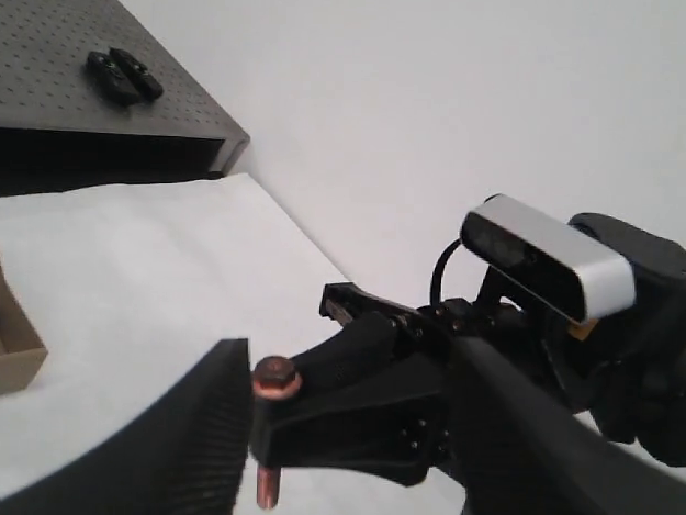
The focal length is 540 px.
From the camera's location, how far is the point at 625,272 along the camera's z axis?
0.195 metres

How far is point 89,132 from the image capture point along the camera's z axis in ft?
2.123

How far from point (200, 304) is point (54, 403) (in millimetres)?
210

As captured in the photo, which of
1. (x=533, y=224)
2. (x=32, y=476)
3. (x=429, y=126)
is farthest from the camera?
(x=429, y=126)

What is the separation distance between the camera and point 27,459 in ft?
1.332

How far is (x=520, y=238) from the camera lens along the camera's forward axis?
0.704 ft

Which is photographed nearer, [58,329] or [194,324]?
[58,329]

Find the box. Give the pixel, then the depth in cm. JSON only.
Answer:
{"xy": [15, 355], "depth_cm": 39.8}

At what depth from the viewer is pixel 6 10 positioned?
0.705 metres

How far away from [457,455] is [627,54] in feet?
2.253

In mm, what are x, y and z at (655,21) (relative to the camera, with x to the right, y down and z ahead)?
(368, -278, 630)

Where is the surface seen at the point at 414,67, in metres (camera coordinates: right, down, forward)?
(0.103, -0.274, 0.771)

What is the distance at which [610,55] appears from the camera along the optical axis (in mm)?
658

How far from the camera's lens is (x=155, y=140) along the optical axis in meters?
0.746

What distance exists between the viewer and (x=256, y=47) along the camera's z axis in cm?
88.7

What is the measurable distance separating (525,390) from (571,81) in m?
0.689

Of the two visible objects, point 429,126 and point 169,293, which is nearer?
point 169,293

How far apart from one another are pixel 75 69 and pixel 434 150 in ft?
1.644
